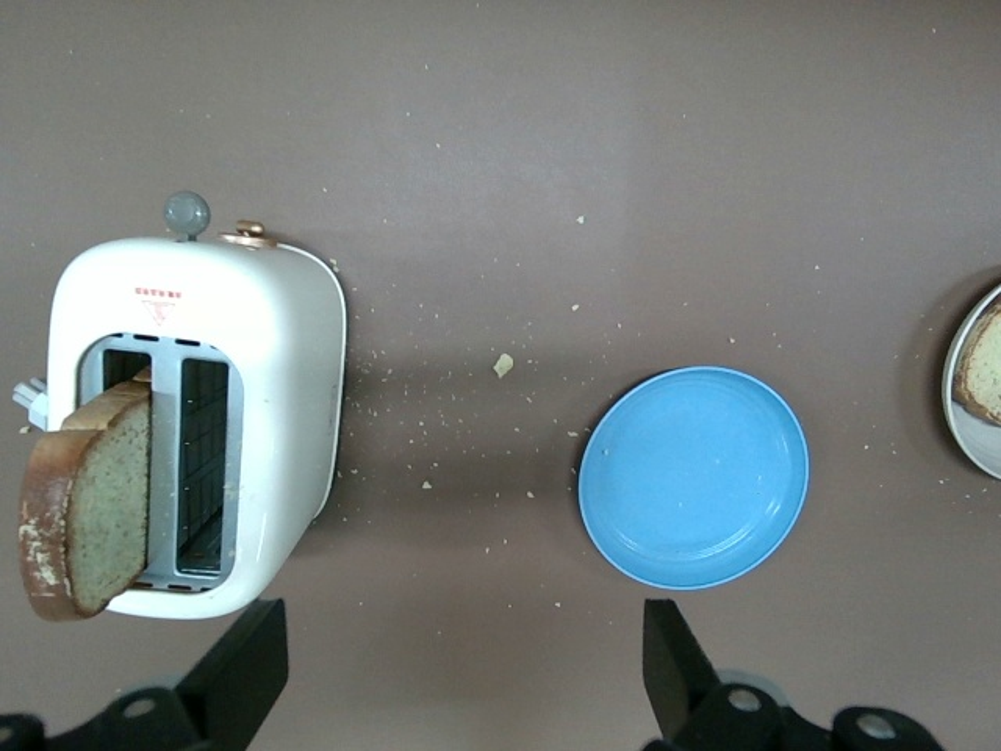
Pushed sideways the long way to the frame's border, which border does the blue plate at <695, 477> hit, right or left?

left

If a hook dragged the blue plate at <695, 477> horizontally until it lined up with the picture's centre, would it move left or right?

left

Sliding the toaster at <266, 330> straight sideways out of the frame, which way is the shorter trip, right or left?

left

